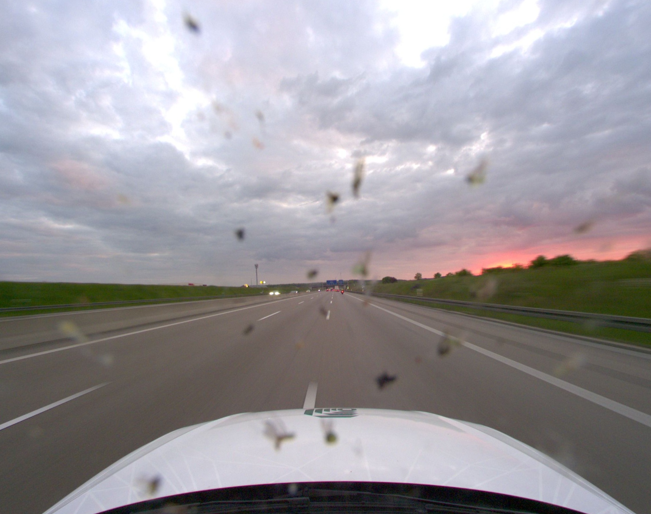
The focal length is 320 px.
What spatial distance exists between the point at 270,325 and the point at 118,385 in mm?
8279

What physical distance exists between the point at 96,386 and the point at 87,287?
47.9 m

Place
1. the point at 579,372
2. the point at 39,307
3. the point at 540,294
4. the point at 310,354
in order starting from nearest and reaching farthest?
1. the point at 579,372
2. the point at 310,354
3. the point at 540,294
4. the point at 39,307

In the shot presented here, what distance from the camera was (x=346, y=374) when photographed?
533cm

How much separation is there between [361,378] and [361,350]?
2.36 meters

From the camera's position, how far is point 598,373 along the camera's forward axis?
5.18 m

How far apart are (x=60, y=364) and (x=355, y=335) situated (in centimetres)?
730

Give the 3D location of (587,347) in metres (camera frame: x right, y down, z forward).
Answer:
(6.21, 2.13, 7.44)

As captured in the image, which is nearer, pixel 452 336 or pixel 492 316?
pixel 452 336

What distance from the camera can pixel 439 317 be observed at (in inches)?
599

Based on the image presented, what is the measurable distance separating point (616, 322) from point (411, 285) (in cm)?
3815

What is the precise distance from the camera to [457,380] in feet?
16.1

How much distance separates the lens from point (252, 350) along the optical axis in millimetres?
7714

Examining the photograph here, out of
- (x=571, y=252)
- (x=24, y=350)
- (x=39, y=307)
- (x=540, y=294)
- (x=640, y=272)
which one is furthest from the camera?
(x=571, y=252)

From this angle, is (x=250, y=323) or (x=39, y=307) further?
(x=39, y=307)

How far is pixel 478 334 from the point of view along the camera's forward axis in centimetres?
967

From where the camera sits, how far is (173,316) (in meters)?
17.0

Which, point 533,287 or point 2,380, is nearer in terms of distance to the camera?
point 2,380

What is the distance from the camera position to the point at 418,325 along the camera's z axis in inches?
479

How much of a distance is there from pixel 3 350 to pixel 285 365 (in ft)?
25.8

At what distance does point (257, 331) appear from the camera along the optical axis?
36.9 feet

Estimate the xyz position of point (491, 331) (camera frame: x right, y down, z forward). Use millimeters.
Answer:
(5303, 2355, 10030)

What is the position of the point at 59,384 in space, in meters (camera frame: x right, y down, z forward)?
(-4.33, 2.05, 5.07)
